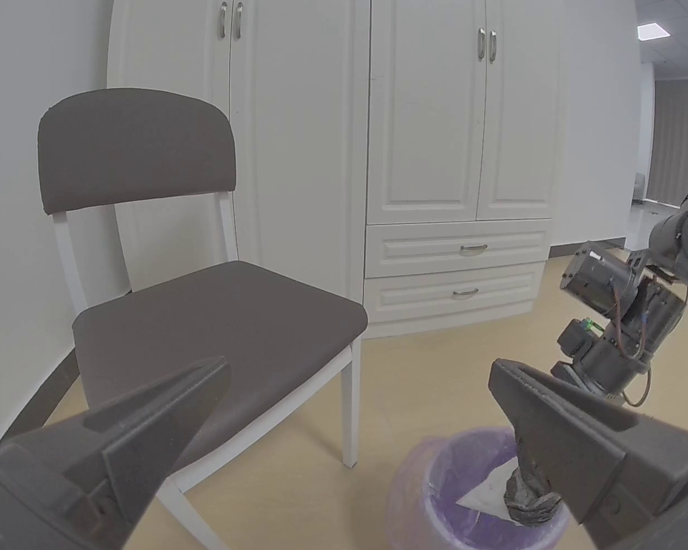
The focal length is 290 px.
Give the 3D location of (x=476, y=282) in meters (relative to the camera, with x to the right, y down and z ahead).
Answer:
(0.507, 0.040, 1.047)

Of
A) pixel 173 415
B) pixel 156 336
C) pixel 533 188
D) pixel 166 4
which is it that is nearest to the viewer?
pixel 173 415

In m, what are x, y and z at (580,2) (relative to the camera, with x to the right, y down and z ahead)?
(1.530, -1.661, 0.945)

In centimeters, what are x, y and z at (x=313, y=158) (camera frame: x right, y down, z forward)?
(-9.1, -33.0, 77.6)

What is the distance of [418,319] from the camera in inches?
42.68

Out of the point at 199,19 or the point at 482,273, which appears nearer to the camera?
the point at 199,19

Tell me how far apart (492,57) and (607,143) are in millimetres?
1542

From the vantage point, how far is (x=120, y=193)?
1.347 ft

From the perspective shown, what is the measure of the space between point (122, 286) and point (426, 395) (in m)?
1.24

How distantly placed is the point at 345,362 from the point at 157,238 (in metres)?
0.71

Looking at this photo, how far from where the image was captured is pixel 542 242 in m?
1.02

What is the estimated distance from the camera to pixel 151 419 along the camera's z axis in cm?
6.0

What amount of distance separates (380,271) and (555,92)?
94.9 cm

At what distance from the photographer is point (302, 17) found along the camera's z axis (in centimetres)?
59.3

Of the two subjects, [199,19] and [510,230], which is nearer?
[199,19]

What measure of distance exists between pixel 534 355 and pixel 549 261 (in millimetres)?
1092

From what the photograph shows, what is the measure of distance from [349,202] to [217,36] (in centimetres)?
62.5

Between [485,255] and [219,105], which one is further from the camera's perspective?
[485,255]

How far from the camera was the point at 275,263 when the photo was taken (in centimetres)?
90.0

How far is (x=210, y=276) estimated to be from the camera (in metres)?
0.54

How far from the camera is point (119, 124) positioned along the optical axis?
1.223ft

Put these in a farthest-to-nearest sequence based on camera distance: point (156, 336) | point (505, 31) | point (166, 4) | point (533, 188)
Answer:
point (533, 188) > point (505, 31) > point (166, 4) > point (156, 336)

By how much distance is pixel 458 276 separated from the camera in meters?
1.02
